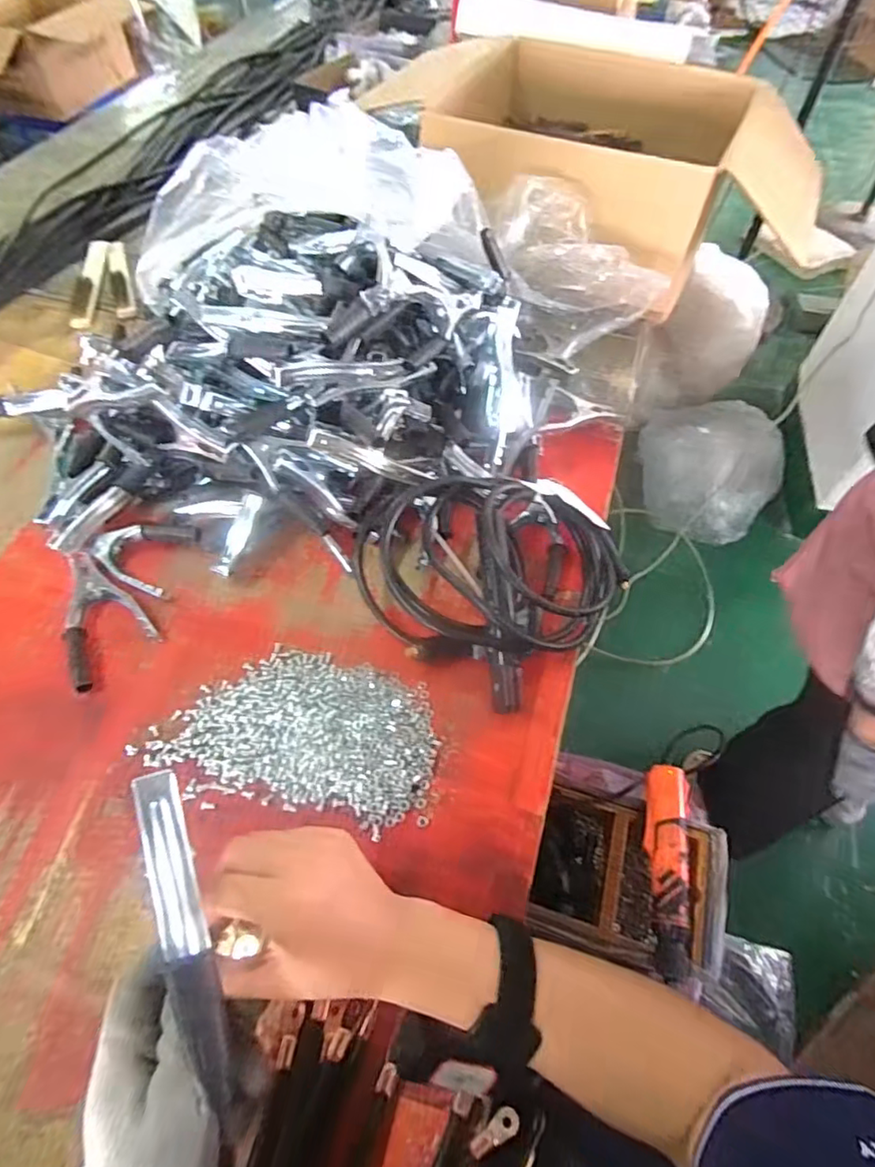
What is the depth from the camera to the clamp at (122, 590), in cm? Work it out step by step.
Opposite edges: (150, 522), (78, 693)
Real size parallel to the image plane ≈ 18.5 cm
Size in the image = √((150 - 78)² + (693 - 522)²) = 186 px
Focal length ≈ 580 px
Depth = focal length · real size / size in the image = 580 · 18.5 / 186 = 57.7 cm
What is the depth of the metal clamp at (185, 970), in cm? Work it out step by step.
Opposite edges: (147, 773), (224, 1127)
Real size parallel to the image plane ≈ 17.4 cm
Size in the image = √((224 - 147)² + (1127 - 773)²) = 362 px
Depth = focal length · real size / size in the image = 580 · 17.4 / 362 = 27.9 cm
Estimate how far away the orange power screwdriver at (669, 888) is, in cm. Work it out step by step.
Opposite edges: (667, 765), (665, 983)
Real size parallel to the image plane ≈ 26.2 cm
Size in the image = √((667 - 665)² + (983 - 765)²) = 218 px
Depth = focal length · real size / size in the image = 580 · 26.2 / 218 = 69.7 cm
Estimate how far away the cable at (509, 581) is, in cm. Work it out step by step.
Opposite edges: (382, 479), (599, 629)
Real size parallel to the image plane ≈ 26.5 cm
Size in the image = √((599 - 382)² + (629 - 479)²) = 264 px
Depth = focal length · real size / size in the image = 580 · 26.5 / 264 = 58.2 cm
